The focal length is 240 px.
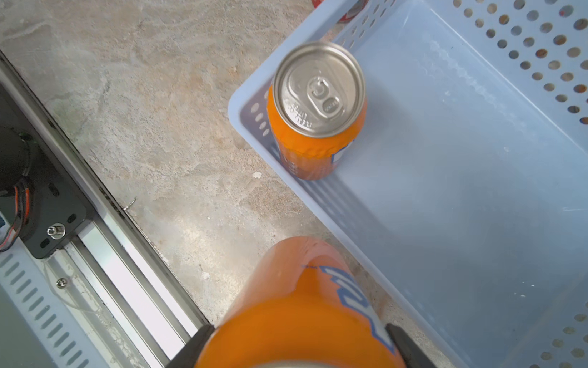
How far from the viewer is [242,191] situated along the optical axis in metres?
0.259

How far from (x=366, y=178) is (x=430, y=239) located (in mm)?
86

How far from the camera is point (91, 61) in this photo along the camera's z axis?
0.291 m

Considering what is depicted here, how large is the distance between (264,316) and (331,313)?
0.060 feet

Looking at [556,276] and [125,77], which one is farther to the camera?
[125,77]

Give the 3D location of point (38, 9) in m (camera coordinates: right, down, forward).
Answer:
(-0.302, -0.191, 0.303)

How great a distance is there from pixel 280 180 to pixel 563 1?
268 millimetres

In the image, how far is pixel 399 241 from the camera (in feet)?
0.790

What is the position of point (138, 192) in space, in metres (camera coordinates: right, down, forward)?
(-0.169, 0.009, 0.266)

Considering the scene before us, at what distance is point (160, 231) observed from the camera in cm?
25.9

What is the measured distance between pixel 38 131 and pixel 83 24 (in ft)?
0.415

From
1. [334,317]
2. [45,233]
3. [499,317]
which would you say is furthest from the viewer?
[45,233]

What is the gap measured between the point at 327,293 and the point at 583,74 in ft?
0.980

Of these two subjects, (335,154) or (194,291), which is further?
(194,291)

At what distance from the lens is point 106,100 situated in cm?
28.3

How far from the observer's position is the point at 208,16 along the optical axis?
29.1 centimetres

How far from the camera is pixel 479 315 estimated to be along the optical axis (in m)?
0.226

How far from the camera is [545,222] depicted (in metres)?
0.235

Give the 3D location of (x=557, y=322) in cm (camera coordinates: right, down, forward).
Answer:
(24.3, 11.8, 21.0)

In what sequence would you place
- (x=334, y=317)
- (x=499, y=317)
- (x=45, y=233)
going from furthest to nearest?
(x=45, y=233)
(x=499, y=317)
(x=334, y=317)

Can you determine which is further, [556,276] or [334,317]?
[556,276]

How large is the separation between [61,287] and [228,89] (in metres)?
0.259

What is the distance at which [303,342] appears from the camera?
57mm
